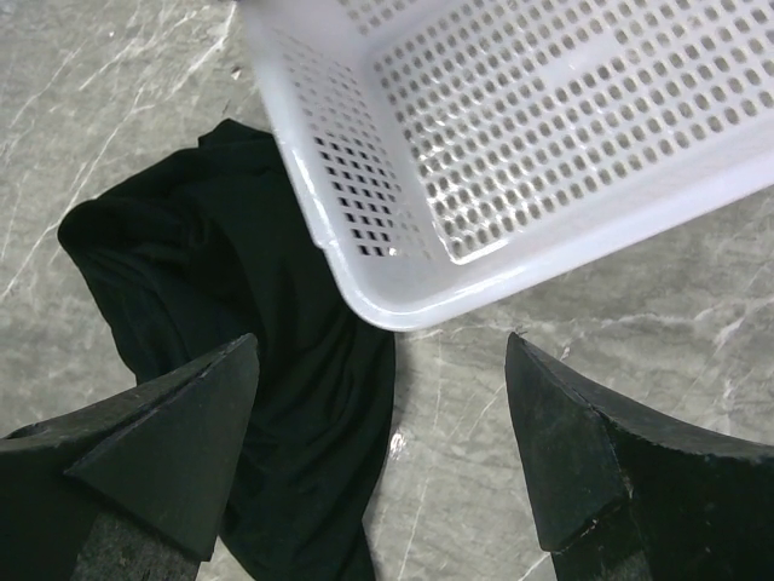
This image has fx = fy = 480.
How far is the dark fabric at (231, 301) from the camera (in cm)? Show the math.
Actual size ≈ 30.6 cm
Opposite edges: (155, 165), (364, 538)
Size in pixels = √((364 − 155)² + (538 − 165)²) = 428 px
Depth = focal length × actual size ÷ size in pixels = 480 × 30.6 ÷ 428 = 34.3 cm
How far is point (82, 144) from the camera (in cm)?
47.9
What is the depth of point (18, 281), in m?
0.480
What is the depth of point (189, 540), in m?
0.101
